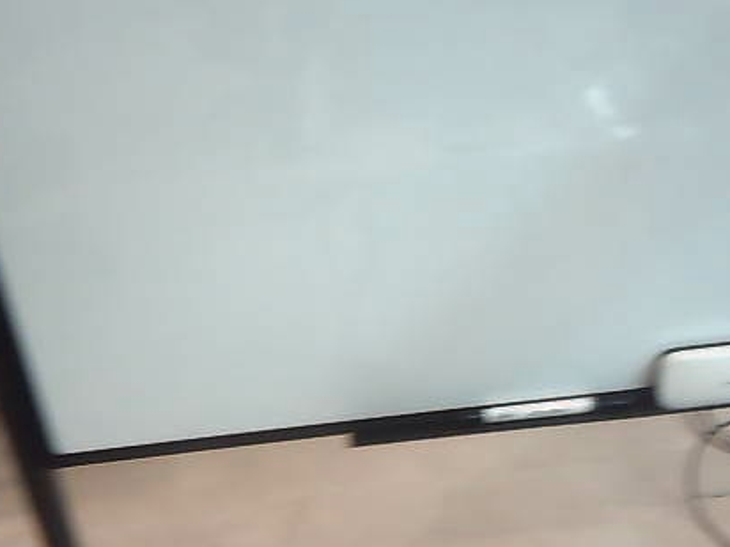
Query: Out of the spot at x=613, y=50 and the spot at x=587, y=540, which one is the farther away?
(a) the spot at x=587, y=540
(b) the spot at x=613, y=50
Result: a
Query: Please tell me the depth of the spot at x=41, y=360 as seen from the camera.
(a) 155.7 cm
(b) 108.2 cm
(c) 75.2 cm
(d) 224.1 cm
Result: c
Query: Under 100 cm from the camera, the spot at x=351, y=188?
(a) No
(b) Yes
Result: b
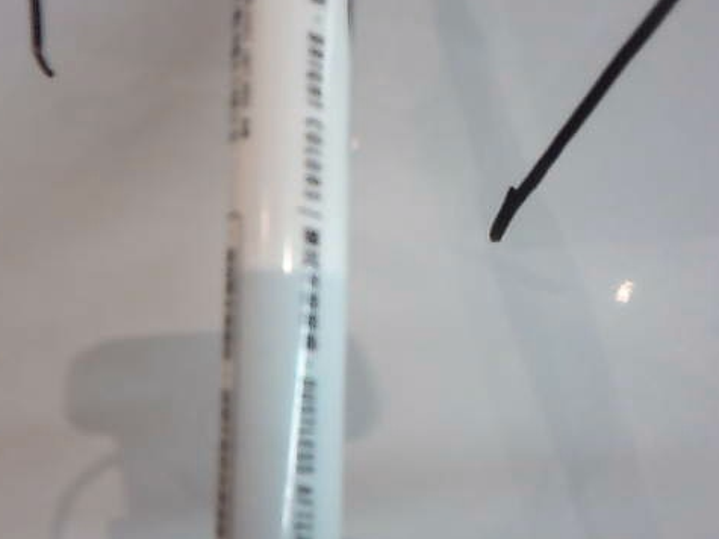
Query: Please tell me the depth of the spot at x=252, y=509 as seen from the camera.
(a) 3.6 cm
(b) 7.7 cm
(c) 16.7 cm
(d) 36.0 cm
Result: b
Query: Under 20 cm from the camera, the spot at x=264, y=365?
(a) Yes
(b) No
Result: a
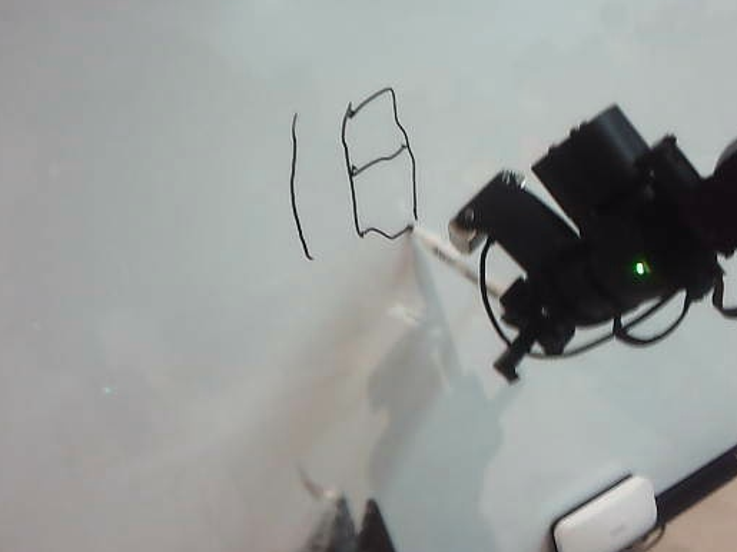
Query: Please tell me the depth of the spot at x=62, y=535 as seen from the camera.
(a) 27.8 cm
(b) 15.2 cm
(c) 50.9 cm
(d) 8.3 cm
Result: c
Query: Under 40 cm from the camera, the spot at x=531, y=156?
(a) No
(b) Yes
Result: a
